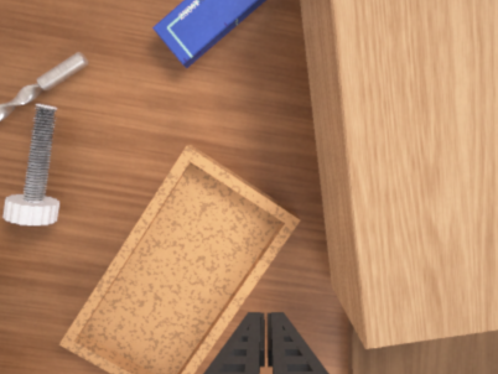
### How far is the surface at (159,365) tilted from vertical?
~90°.

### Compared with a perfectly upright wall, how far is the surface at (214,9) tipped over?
~90°.

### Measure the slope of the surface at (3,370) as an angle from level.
~0°.

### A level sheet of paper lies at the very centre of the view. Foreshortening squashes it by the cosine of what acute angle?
~9°.

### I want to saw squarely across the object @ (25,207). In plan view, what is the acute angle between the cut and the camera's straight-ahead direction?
~78°.

